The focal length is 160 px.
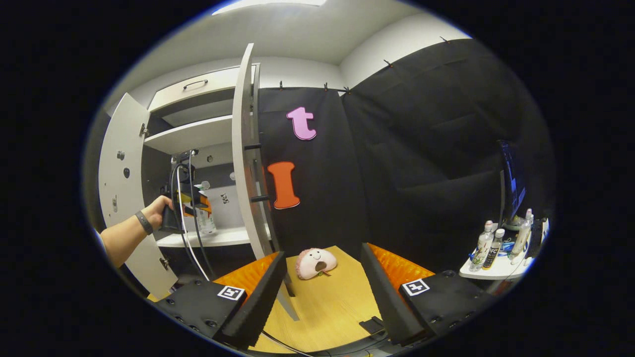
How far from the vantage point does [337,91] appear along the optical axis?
114.7cm

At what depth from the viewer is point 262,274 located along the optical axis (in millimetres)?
96

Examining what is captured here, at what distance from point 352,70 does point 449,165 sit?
1.831 metres

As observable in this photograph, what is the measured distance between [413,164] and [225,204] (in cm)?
104.6

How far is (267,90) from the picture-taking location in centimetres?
97.8

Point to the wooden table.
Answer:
(337, 302)

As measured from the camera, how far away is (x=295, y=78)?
1.467 metres

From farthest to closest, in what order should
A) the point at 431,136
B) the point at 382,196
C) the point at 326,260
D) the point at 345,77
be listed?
the point at 345,77 → the point at 382,196 → the point at 326,260 → the point at 431,136

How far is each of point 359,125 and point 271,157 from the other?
68.2 centimetres

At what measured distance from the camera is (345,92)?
3.846 ft

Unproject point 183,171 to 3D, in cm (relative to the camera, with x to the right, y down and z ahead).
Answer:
(-37.0, -3.4, 32.1)

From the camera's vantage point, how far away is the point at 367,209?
3.577 ft

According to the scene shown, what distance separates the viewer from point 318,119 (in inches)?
42.32

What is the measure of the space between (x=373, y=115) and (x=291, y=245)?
1160 mm

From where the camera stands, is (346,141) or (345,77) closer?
(346,141)

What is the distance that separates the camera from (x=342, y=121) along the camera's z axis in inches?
43.60

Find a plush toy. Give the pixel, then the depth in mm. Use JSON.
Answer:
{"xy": [315, 263], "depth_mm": 753}

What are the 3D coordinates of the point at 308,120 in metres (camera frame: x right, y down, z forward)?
(-0.066, -0.501, 1.053)

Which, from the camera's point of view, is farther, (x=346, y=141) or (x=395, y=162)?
(x=346, y=141)
